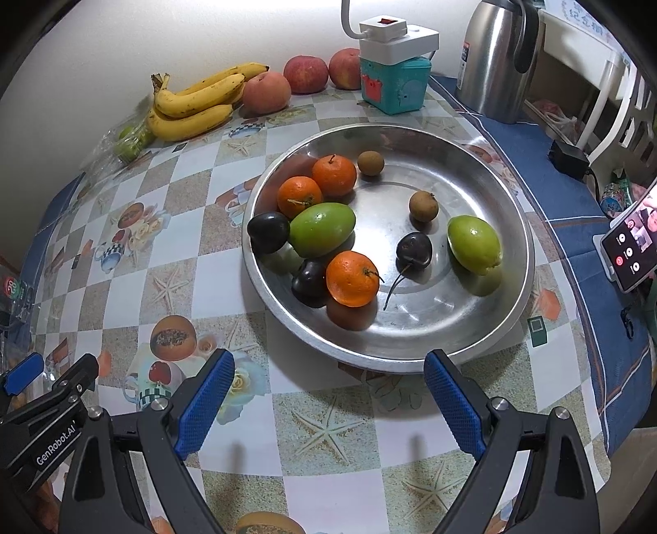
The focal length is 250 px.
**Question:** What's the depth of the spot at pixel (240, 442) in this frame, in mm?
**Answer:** 146 mm

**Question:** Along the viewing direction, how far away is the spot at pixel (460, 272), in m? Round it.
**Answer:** 0.18 m

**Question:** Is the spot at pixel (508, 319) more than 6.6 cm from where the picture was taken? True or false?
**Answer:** true

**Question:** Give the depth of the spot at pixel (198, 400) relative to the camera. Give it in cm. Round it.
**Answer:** 7 cm

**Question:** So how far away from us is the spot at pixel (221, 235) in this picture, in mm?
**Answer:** 221 mm

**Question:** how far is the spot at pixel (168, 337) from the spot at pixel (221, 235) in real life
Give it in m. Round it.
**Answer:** 0.11 m

